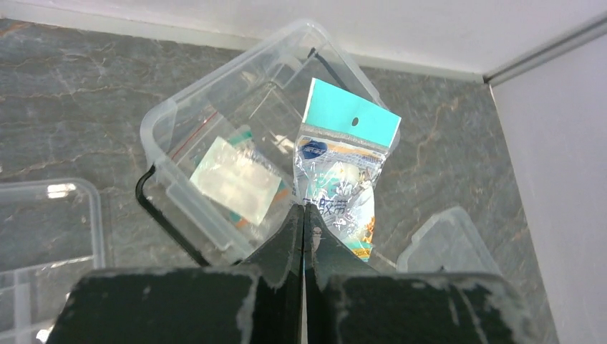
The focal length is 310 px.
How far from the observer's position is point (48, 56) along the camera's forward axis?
0.308 metres

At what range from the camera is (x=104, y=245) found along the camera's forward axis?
29.5 cm

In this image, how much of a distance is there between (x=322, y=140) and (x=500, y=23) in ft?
1.712

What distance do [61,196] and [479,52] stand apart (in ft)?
2.251

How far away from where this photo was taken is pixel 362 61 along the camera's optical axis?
1.667 feet

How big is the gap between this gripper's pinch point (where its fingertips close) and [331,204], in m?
0.014

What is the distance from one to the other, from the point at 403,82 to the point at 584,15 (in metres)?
0.323

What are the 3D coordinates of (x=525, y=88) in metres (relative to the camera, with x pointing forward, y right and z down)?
(0.640, 0.454, -0.177)

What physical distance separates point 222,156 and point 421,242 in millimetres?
328

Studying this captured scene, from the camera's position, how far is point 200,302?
3.2 centimetres

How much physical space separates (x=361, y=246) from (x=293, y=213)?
0.181ft

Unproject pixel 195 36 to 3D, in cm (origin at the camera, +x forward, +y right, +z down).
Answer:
(38.8, -14.3, -17.2)

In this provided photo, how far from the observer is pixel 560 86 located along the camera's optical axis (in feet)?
1.926

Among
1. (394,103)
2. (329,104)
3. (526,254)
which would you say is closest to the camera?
(329,104)

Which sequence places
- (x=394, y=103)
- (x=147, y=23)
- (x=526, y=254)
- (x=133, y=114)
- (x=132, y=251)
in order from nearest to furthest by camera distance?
(x=132, y=251) → (x=133, y=114) → (x=147, y=23) → (x=394, y=103) → (x=526, y=254)

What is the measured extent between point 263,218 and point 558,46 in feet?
2.097

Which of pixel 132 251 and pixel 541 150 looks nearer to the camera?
pixel 132 251

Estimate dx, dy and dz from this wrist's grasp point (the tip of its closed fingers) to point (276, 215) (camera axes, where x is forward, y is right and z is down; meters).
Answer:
(0.211, -0.035, 0.031)

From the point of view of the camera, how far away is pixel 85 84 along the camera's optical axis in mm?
318

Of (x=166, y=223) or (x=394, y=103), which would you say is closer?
(x=166, y=223)

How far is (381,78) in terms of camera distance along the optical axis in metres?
0.518

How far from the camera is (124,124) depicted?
0.326m

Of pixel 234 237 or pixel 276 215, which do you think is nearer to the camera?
pixel 234 237

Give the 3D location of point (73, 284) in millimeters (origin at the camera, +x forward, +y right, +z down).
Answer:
(278, -213, 101)

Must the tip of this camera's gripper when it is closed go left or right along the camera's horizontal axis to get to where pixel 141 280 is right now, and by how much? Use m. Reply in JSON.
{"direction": "left", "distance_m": 0.016}

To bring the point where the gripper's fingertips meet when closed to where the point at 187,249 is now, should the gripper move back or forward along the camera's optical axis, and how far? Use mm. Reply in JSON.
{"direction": "forward", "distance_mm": 113}

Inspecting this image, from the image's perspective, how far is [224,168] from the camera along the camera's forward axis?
337 millimetres
